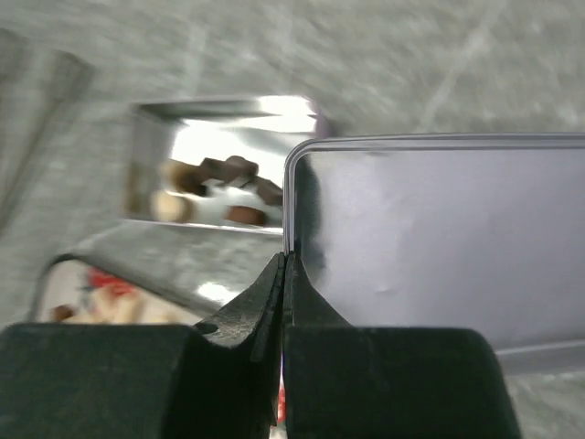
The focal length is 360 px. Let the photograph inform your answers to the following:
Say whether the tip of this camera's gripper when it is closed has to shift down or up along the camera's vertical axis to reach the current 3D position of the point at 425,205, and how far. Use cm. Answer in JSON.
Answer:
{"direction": "up", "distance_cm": 2.3}

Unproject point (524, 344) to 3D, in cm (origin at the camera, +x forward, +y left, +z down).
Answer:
(17.3, -10.9, 6.2)

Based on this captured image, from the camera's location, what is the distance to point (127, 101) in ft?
1.346

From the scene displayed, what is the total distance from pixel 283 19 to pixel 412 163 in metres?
0.285

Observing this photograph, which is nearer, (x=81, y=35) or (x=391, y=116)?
(x=391, y=116)

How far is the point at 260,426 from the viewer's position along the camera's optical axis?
0.076 m

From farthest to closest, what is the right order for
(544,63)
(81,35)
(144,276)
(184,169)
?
(81,35) > (144,276) > (184,169) > (544,63)

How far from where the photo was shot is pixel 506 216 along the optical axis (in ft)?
0.499

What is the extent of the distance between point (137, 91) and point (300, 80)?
19.5 centimetres

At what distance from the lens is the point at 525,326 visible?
17.0 centimetres

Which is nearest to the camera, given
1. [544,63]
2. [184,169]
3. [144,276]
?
[544,63]

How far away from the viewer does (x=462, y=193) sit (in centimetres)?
14.6

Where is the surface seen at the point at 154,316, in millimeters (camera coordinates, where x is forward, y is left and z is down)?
(372, 150, 103)

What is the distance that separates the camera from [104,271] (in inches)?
15.47

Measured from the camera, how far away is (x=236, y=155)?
360mm

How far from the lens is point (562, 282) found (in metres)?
0.166

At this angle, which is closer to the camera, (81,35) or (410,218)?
(410,218)

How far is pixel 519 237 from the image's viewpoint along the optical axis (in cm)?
15.6

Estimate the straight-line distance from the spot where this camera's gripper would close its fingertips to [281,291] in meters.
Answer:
0.047

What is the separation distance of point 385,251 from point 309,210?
0.037 m

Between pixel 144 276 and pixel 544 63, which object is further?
pixel 144 276

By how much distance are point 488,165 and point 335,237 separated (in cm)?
6.8

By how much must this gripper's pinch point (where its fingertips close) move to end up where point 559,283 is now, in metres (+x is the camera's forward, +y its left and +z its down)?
(0.017, -0.127, 0.012)

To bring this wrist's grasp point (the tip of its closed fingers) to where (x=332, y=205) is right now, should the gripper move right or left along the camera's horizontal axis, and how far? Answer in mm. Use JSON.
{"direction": "right", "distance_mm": 18}

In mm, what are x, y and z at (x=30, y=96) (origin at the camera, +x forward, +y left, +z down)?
(460, 348, -156)

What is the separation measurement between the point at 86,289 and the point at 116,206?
101mm

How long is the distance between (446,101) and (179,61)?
11.02 inches
